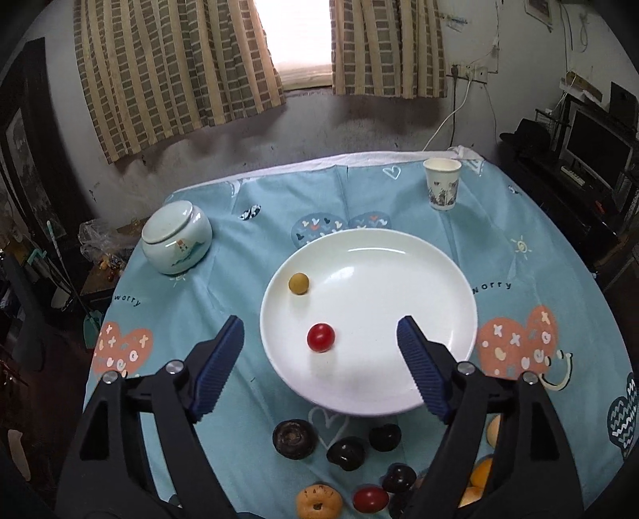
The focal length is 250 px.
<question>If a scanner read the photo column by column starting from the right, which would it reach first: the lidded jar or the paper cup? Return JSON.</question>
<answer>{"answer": "the paper cup"}</answer>
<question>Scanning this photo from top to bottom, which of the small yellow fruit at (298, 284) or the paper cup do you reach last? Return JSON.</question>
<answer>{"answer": "the small yellow fruit"}</answer>
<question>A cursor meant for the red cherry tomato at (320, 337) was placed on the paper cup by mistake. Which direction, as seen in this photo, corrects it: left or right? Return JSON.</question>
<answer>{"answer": "left"}</answer>
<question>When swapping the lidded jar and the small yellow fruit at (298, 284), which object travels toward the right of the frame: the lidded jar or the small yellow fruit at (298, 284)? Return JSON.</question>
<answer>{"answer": "the lidded jar"}</answer>
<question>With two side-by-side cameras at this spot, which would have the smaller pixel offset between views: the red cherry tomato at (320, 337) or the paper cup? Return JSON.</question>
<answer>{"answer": "the paper cup"}</answer>
